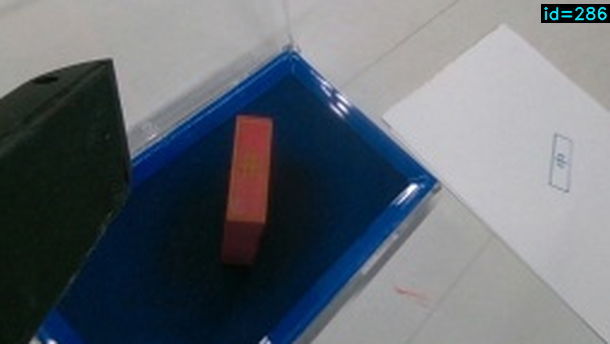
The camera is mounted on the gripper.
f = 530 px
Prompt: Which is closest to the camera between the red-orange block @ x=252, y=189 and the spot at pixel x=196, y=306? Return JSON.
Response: {"answer": "red-orange block @ x=252, y=189"}

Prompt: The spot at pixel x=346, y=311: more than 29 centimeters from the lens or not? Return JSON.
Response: {"answer": false}

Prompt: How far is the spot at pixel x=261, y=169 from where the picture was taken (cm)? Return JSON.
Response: {"answer_cm": 14.9}

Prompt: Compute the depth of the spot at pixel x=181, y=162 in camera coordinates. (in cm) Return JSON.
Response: {"answer_cm": 19.1}

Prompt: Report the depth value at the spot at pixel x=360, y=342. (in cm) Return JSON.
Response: {"answer_cm": 18.8}

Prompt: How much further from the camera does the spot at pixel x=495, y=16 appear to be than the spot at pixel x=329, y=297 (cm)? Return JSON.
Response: {"answer_cm": 9.4}

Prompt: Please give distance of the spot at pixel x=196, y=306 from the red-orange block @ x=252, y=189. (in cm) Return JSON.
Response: {"answer_cm": 4.9}

